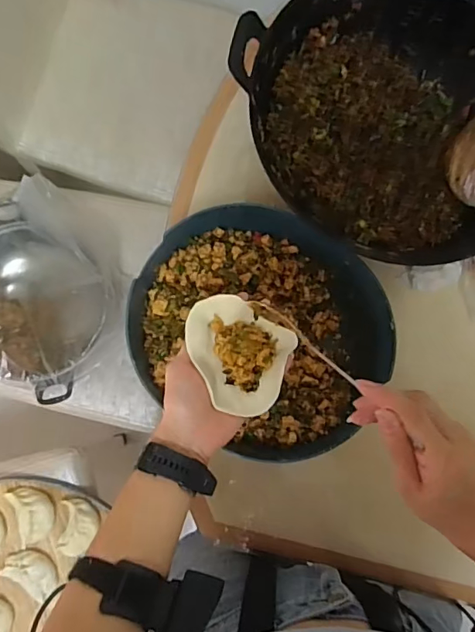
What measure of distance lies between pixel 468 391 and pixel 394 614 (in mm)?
340

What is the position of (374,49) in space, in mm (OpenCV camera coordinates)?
(176, -340, 637)

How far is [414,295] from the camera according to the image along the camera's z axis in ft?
2.209

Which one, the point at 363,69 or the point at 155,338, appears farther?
the point at 363,69

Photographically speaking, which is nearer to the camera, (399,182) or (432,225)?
(432,225)

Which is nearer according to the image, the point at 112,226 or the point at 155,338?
the point at 155,338

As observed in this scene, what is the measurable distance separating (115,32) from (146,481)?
3.120 feet

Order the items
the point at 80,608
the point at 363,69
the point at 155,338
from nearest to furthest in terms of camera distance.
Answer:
1. the point at 80,608
2. the point at 155,338
3. the point at 363,69

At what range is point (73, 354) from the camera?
2.807ft

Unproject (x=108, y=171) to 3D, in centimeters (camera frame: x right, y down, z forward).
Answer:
(-25.4, -28.4, 101.2)

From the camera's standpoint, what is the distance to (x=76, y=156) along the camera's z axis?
1.017 metres

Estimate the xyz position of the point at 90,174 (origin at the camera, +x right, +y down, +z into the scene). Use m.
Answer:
(-0.290, -0.278, 1.013)

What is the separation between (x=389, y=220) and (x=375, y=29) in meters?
0.241

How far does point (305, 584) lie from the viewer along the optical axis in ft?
1.591

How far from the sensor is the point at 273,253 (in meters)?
0.589

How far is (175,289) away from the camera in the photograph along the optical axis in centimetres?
57.0

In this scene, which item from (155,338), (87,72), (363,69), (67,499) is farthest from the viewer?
(87,72)

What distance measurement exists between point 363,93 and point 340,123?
0.052 meters

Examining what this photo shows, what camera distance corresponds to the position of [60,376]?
852 millimetres

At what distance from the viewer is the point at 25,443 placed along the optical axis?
1.405m

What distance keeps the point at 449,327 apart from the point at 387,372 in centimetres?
19.1

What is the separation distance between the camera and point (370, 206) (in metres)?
0.605

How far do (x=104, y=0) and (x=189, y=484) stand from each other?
1030mm
